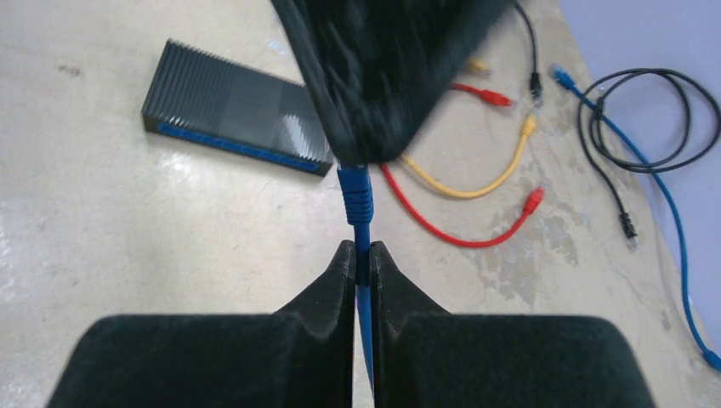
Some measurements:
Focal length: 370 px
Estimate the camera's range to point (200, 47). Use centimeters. Looks like 30.7 cm.
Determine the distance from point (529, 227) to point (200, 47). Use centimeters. Approximately 36.2 cm.
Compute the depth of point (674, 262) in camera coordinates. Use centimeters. The depth is 48.1 cm.
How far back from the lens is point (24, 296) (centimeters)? 21.9 cm.
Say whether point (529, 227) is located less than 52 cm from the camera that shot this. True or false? True
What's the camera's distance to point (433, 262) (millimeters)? I'd estimate 336 mm.
